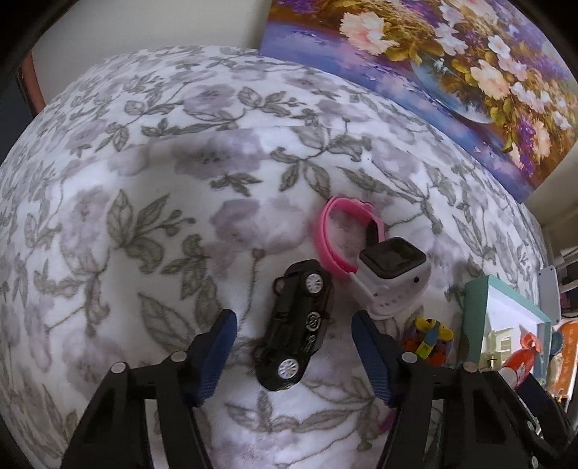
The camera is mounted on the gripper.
How wide is the black toy car where the fingers would close on it?
(a) 61 mm
(b) 31 mm
(c) 16 mm
(d) 120 mm
Answer:
b
I'd like the distance from the camera to the black toy car.
(a) 46 mm
(b) 106 mm
(c) 70 mm
(d) 160 mm
Answer:
b
